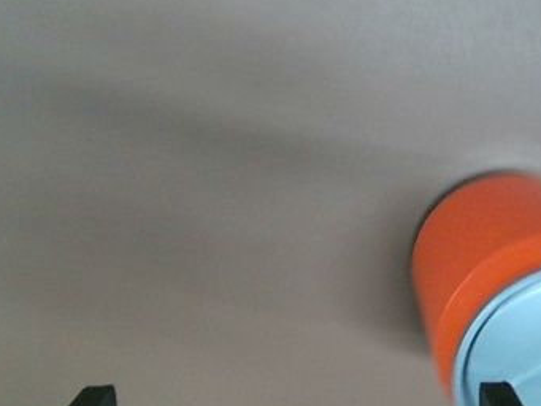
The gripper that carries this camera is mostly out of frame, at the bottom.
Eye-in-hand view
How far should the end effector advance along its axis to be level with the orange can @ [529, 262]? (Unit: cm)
Approx. 25.4 cm.
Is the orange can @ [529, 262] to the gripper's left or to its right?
The answer is right.
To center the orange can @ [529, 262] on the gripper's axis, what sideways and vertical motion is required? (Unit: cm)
Move 14.3 cm right and 3.4 cm down.
